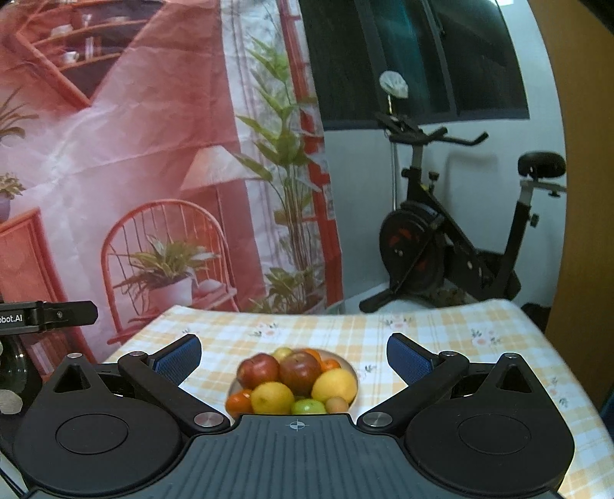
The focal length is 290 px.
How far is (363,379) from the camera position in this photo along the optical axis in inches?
16.49

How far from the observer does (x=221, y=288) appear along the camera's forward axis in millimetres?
935

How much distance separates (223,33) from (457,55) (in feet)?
4.15

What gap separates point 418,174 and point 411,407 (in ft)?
4.59

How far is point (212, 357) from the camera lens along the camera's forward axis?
1.773ft

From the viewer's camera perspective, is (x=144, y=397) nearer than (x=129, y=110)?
Yes

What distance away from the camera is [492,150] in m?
1.05

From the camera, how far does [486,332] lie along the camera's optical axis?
0.44 m

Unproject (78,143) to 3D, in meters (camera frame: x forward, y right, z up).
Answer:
(0.561, -0.585, 0.339)

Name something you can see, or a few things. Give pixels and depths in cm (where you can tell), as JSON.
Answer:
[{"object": "white bowl", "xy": [353, 372]}, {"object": "green apple", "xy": [307, 406], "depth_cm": 33.0}, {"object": "small brown fruit", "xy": [336, 404], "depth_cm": 32.6}, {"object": "exercise bike", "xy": [453, 245]}, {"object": "table", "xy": [460, 337], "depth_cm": 45.3}]

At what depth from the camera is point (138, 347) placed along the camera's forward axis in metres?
0.60

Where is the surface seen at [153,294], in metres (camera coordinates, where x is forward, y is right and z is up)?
(0.789, -0.422, -0.078)

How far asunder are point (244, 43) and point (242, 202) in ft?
1.98

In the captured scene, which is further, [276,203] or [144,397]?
[276,203]

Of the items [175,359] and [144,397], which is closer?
[144,397]

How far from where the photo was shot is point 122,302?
0.73 m

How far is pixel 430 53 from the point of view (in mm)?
1232
